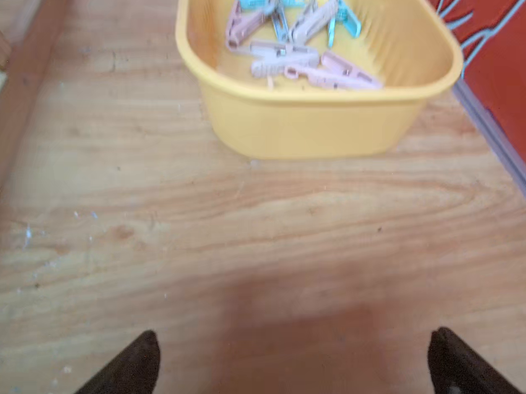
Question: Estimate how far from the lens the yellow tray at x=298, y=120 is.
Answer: 15.5 centimeters

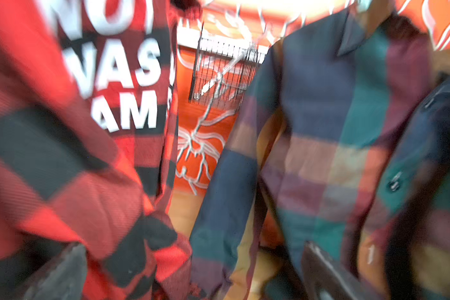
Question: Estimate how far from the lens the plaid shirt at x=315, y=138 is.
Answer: 27.2 centimeters

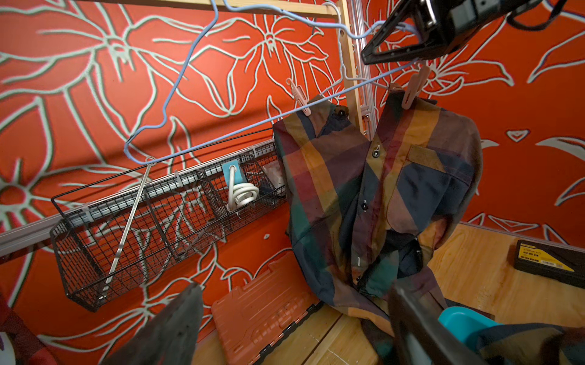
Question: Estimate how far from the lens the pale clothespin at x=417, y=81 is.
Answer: 28.5 centimeters

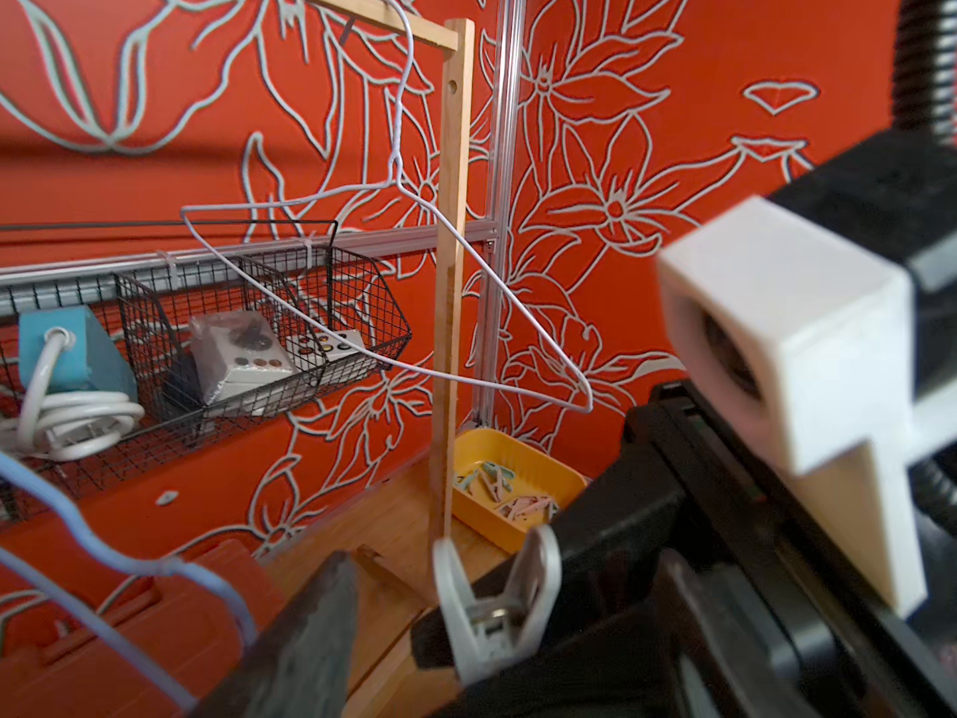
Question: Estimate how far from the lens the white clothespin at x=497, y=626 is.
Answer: 10.8 centimeters

